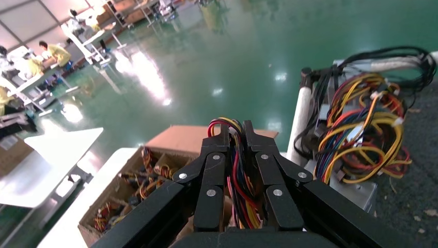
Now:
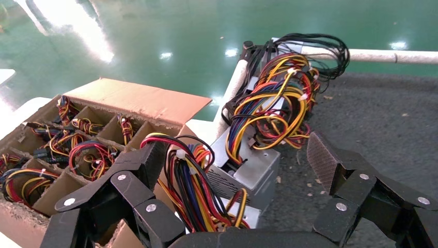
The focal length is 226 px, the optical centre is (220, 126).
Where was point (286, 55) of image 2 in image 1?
[357, 77]
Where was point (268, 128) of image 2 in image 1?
[358, 159]
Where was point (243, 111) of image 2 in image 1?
[328, 145]
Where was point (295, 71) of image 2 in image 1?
[379, 95]
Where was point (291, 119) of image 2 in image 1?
[385, 146]
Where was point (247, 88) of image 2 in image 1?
[318, 117]
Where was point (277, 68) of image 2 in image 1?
[350, 92]
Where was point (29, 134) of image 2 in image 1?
[122, 183]
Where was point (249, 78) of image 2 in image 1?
[319, 107]
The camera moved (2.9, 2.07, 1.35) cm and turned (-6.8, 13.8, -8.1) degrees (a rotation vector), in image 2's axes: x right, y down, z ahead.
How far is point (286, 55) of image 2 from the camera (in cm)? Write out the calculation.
Match in image 1: (357, 77)
Lens distortion: small
With the camera's turn undone = (357, 77) rotated by (6.8, -13.8, 8.1) degrees = (300, 70)
Shift in y = 70 − 55 = 15 px
Pixels from centre = 70 − 126 = -56 px
Depth = (focal length × move down − pixels from centre × move ahead) / shift = (226 × 2.07 − (-56) × 1.35) / 15 = (467.82 − (-75.6)) / 15 = 543.42 / 15 = 36.2 cm
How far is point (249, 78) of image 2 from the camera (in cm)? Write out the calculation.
Match in image 1: (319, 107)
Lens distortion: small
With the camera's turn undone = (319, 107) rotated by (6.8, -13.8, 8.1) degrees = (264, 92)
Shift in x = 264 − 249 = 15 px
Pixels from centre = 264 − 220 = 44 px
Depth = (focal length × move right − pixels from centre × move ahead) / shift = (226 × 2.9 − 44 × 1.35) / 15 = (655.4 − 59.4) / 15 = 596 / 15 = 39.7 cm
